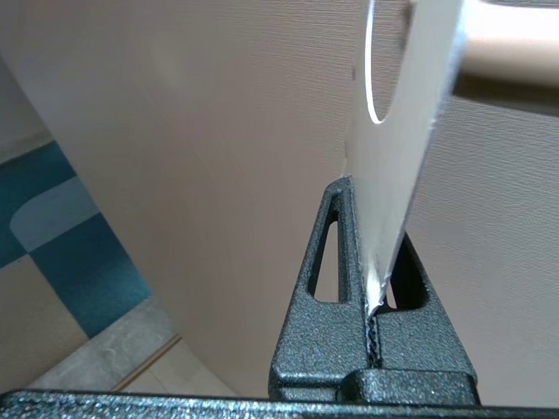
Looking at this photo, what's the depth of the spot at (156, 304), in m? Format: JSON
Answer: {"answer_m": 1.34}
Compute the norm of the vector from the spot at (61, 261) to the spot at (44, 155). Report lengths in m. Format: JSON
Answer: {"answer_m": 1.20}
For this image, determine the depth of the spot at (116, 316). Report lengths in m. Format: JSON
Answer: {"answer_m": 1.36}
